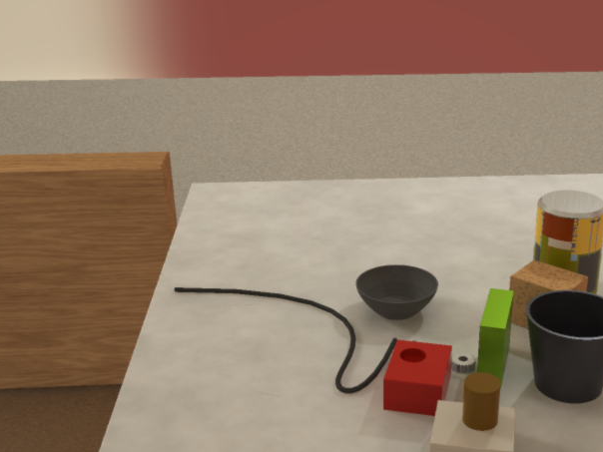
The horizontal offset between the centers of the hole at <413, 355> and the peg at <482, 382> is 4.0 in.
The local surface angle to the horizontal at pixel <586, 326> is 79°.
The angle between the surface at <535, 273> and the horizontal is 0°.
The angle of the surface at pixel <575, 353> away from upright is 10°.
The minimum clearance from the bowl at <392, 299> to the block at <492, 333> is 2.8 in.
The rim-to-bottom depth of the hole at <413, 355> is 0.3 in.
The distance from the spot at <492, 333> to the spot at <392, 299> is 7.5 in.
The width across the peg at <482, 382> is 1.2 in.
